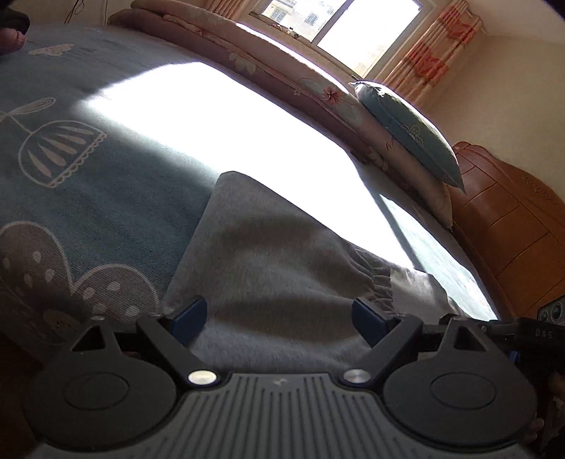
Q: Which of these is closer to the viewer: pixel (347, 226) or pixel (472, 288)?
A: pixel (347, 226)
Q: Which has more distance from the camera: pixel (453, 181) or pixel (121, 117)?
A: pixel (453, 181)
Q: Does pixel (379, 131) appear closer to the camera than pixel (441, 97) in this picture?
A: yes
Q: In the actual world, pixel (453, 181) is how far from pixel (121, 117)?
A: 1322 millimeters
